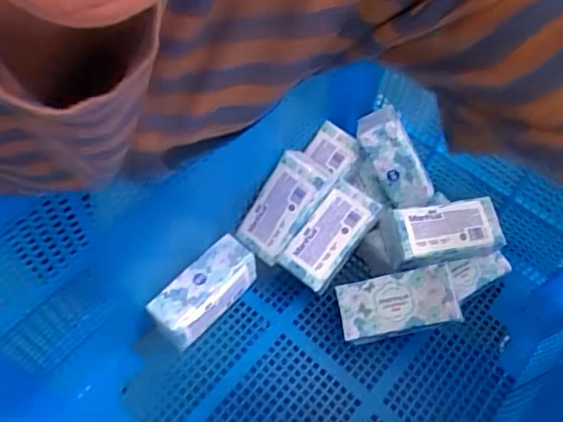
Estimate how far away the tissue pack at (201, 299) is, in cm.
88.3
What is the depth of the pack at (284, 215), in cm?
91.1
